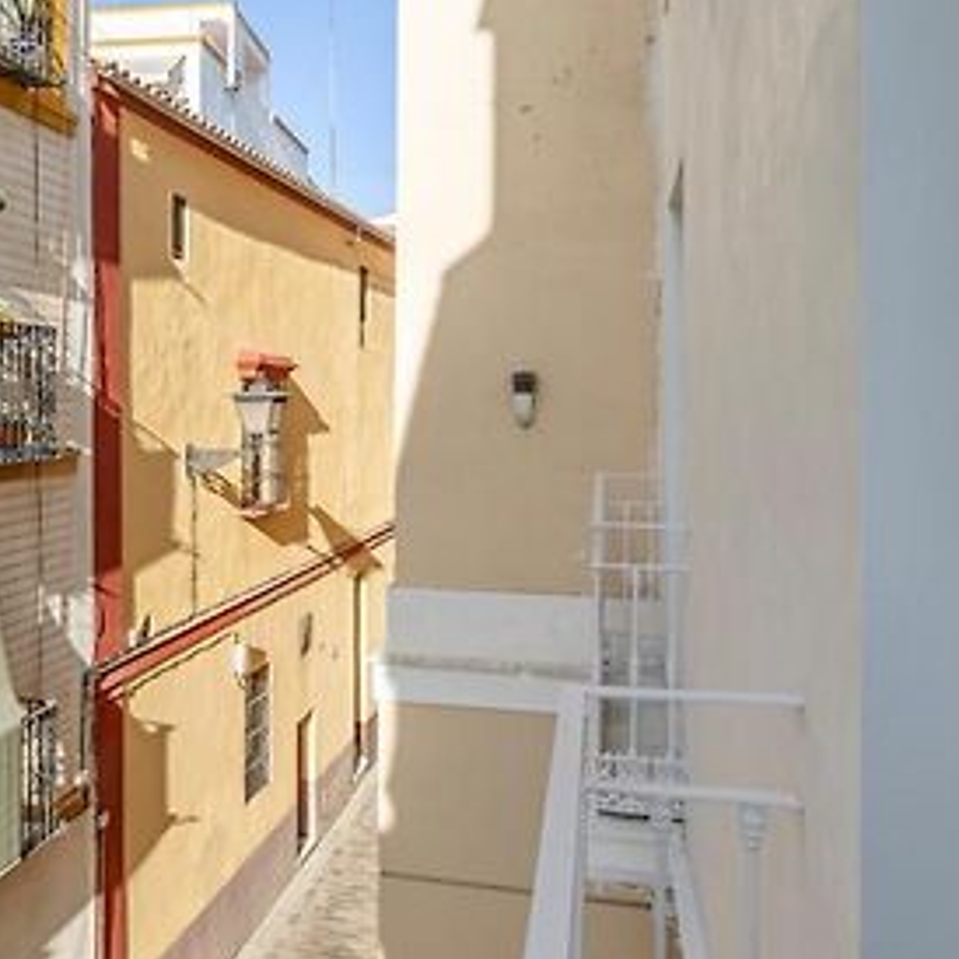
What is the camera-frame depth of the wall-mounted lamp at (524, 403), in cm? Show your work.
Opposite edges: (524, 369), (524, 429)
True size parallel to the image plane ~ 32.7 cm
Size in the image = 429 - 369 = 60 px
Focal length ~ 1020 px
Distance = focal length * true size / size in the image = 1020 * 32.7 / 60 = 555.9 cm
